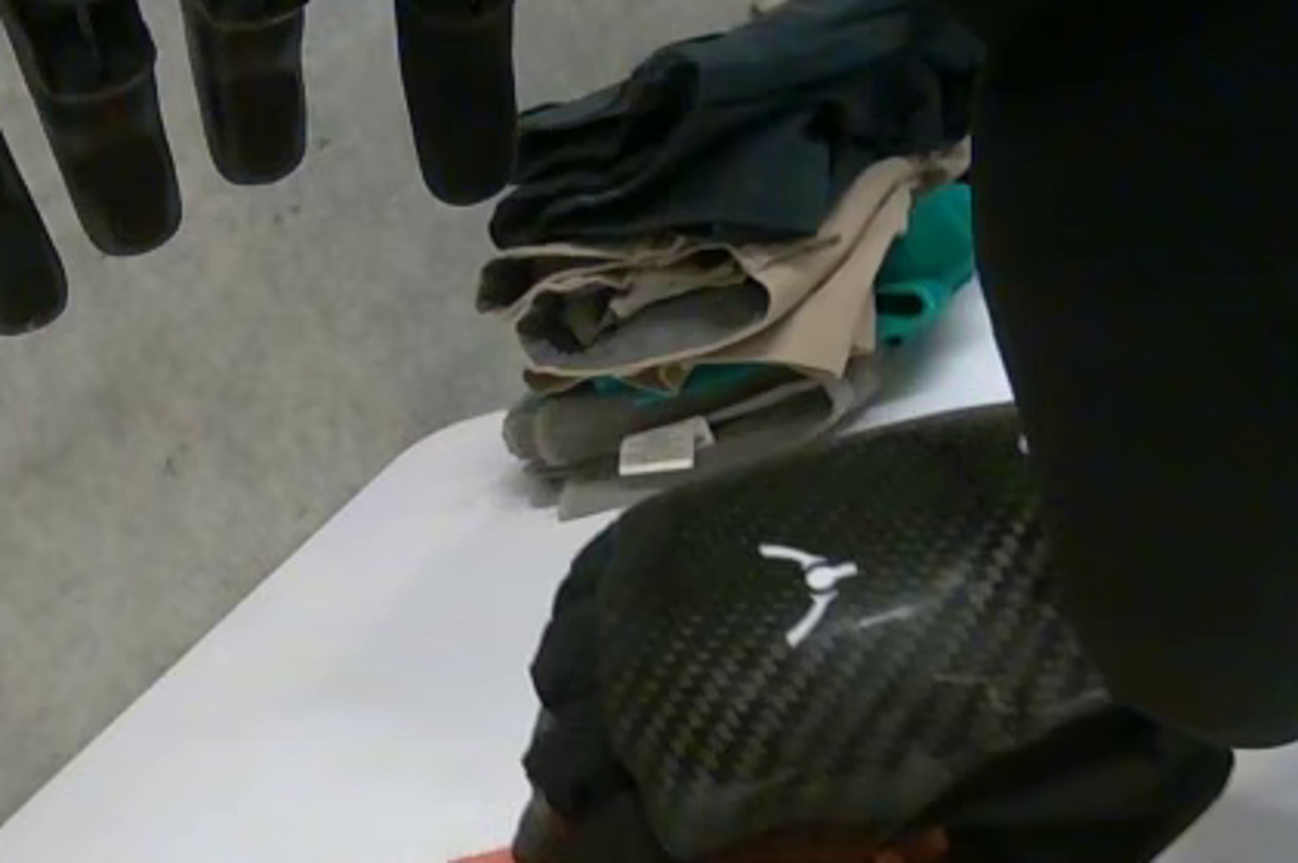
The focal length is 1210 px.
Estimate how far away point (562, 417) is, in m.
0.674
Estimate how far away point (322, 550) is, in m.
0.870
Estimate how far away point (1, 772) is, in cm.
71.0
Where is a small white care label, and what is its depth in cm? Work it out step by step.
Location: (667, 448)
Edge pixels: (621, 462), (710, 438)
Size in pixels = sqrt((710 - 621)^2 + (462 - 438)^2) = 92 px
Physical size: about 4.8 cm
Distance = focal length * physical size / size in pixels = 1210 * 4.8 / 92 = 63.1 cm
